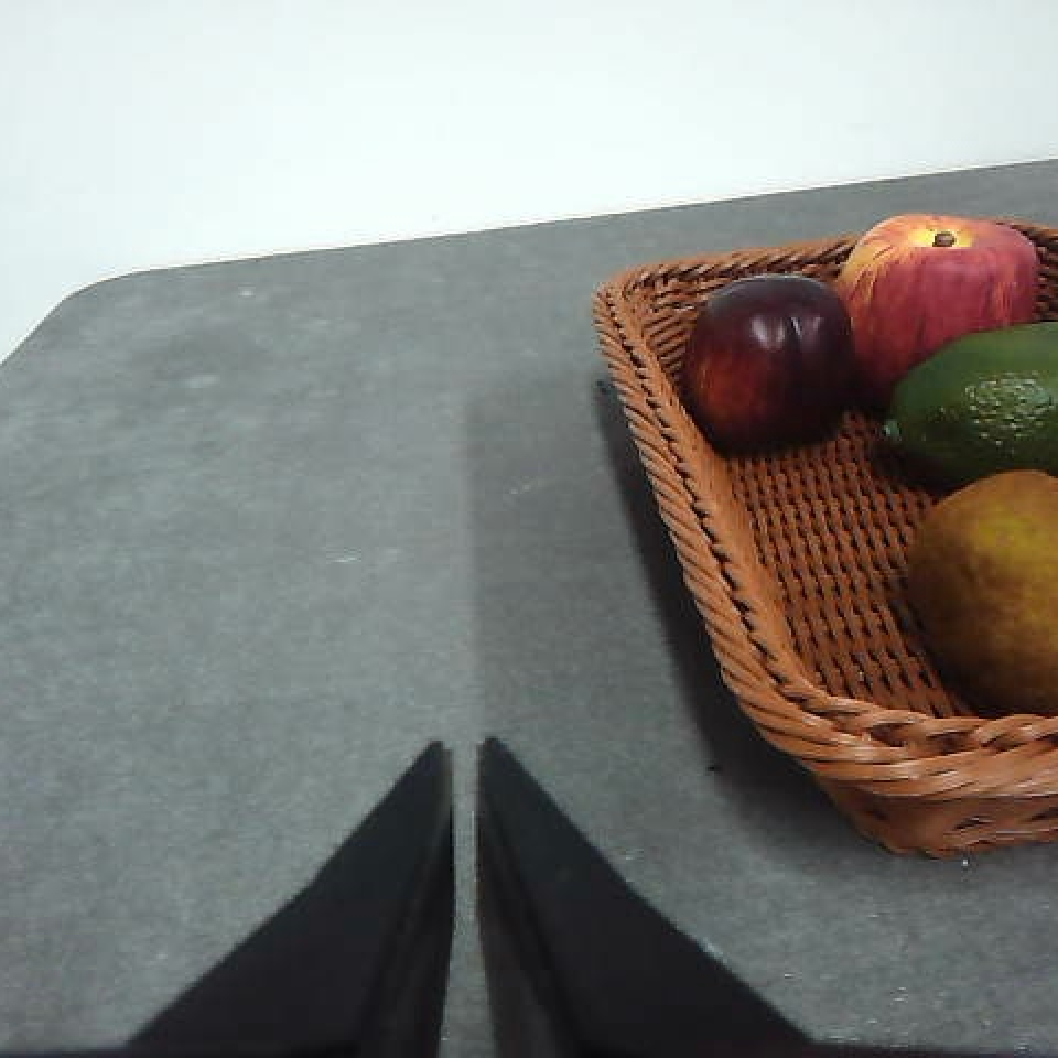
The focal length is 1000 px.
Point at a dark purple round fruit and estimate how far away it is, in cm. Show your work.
Pixel: (770, 360)
Opposite edges: (748, 279), (784, 445)
Span in the image = sqrt((784 - 748)^2 + (445 - 279)^2) = 170 px
True span: about 6.3 cm
Distance = focal length * true span / span in the image = 1000 * 6.3 / 170 = 37.1 cm
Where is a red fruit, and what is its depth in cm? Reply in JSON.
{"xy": [935, 289], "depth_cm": 35.3}
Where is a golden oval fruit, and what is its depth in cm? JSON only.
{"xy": [1034, 591], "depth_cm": 24.3}
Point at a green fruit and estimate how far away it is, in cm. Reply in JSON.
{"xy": [1023, 397], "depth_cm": 31.4}
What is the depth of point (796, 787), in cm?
26.3
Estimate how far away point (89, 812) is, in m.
0.284
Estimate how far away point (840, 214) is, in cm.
65.1
